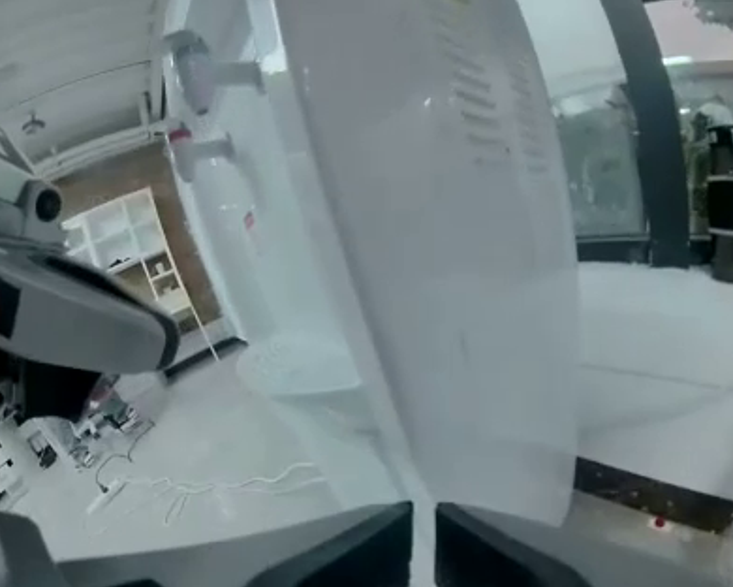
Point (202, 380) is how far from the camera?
212.4 cm

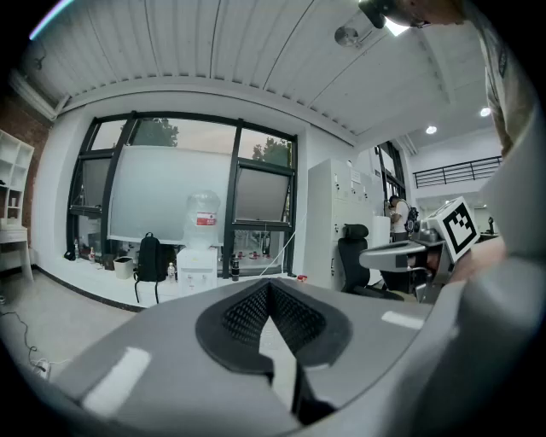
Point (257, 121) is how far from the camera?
169.1 cm

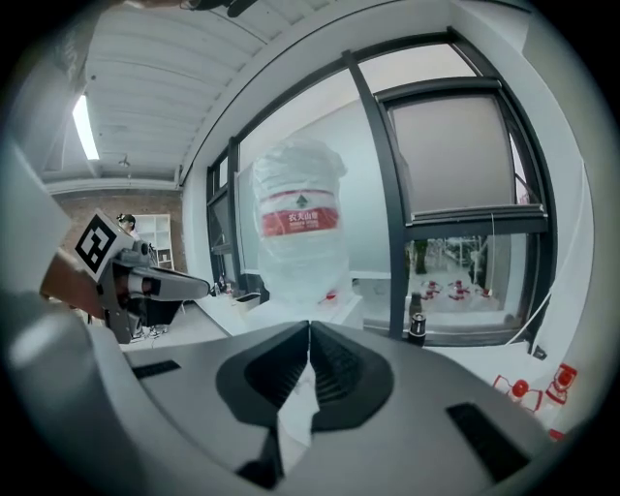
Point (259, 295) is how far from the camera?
135.6 cm

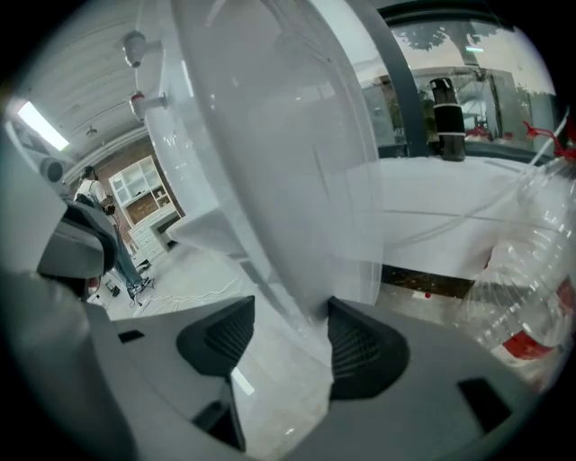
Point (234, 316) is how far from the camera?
6.7 cm

